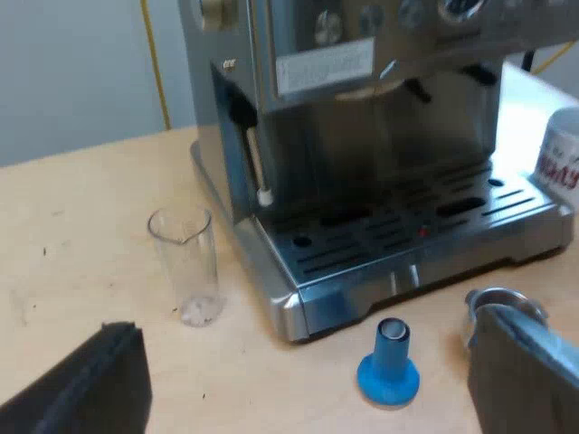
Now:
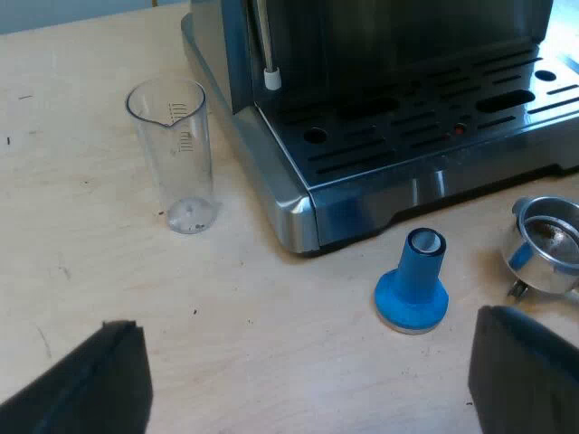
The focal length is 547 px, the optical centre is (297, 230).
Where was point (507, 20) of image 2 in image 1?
[460, 138]
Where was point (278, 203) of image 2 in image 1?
[272, 300]
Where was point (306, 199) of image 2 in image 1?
[295, 295]
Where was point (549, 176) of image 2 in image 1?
[505, 267]
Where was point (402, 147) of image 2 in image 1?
[375, 248]
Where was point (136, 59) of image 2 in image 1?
[152, 176]
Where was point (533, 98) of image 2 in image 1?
[484, 202]
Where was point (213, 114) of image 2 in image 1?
[217, 222]
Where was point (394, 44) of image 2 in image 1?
[366, 163]
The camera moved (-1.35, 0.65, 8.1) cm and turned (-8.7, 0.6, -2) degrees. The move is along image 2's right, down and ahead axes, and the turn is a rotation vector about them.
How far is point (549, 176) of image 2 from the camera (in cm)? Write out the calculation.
In image 1: (505, 267)
Lens distortion: small
Without the rotation = (505, 267) rotated by (8.7, -0.6, 2) degrees = (499, 191)
Parallax in x = 499 − 549 = -50 px
Pixels from centre = 499 − 297 = 202 px
Depth = (focal length × move right − pixels from centre × move ahead) / parallax = (547 × (-1.35) − 202 × 8.1) / (-50) = (-738.45 − 1636.2) / (-50) = -2374.65 / (-50) = 47.5 cm
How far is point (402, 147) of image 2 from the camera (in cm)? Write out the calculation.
In image 1: (375, 248)
Lens distortion: small
Without the rotation = (375, 248) rotated by (8.7, -0.6, 2) degrees = (370, 167)
Parallax in x = 370 − 402 = -32 px
Pixels from centre = 370 − 297 = 73 px
Depth = (focal length × move right − pixels from centre × move ahead) / parallax = (547 × (-1.35) − 73 × 8.1) / (-32) = (-738.45 − 591.3) / (-32) = -1329.75 / (-32) = 41.6 cm
